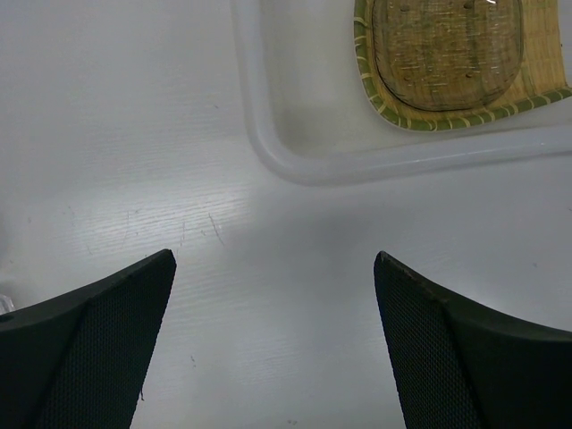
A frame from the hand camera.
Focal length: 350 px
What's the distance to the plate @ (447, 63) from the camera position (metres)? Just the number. 0.341
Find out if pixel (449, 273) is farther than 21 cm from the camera yes
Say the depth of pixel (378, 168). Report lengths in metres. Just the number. 0.269
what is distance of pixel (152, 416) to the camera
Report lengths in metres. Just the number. 0.347
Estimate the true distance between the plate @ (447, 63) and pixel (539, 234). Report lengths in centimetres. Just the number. 20.8
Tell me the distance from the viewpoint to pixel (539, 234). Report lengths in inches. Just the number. 14.7
